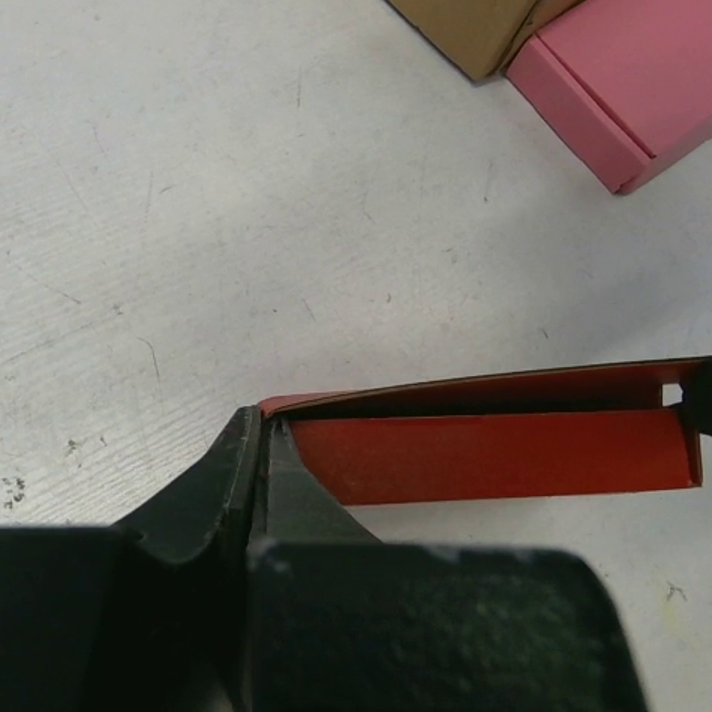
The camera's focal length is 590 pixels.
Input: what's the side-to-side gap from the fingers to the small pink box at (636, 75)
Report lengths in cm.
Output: Right 16.6 centimeters
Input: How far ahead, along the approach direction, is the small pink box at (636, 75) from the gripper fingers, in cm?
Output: 19.3 centimeters
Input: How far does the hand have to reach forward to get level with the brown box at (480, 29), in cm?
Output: 20.7 centimeters
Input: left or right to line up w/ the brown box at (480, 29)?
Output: Right
